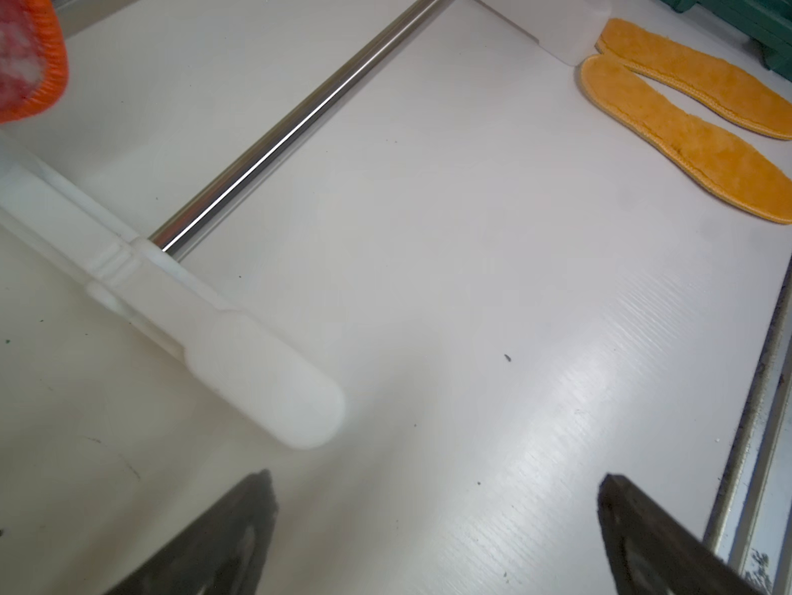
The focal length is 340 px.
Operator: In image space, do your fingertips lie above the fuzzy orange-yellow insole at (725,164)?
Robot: No.
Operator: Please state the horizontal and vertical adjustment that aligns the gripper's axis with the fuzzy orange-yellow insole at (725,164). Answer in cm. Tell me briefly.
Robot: It's 26.0 centimetres to the right and 5.3 centimetres up.
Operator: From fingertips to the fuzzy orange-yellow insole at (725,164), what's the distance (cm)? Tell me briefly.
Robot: It's 37.2 centimetres.
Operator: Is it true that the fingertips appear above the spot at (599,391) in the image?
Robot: No.
